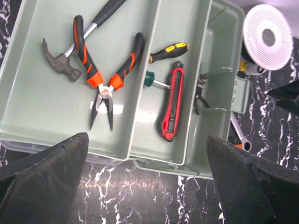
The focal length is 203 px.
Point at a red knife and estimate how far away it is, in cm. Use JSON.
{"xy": [174, 100], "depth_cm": 39.5}
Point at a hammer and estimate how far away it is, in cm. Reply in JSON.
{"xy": [60, 60], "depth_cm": 27.0}
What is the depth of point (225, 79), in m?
0.51
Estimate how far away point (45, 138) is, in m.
0.27
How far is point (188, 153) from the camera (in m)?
0.56
